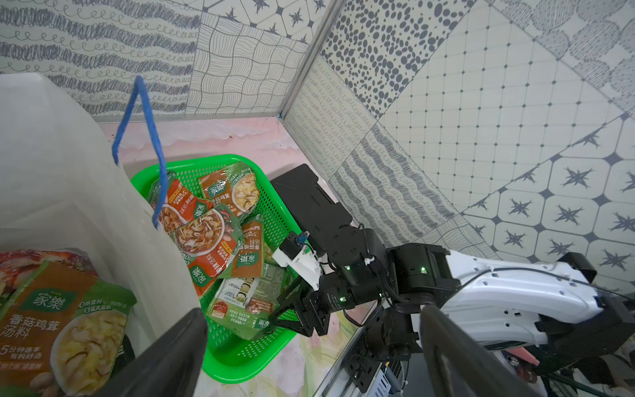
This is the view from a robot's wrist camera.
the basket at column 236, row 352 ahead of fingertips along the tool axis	6.4in
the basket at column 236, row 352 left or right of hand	left
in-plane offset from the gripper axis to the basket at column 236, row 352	left by 5.1in, down by 12.1in
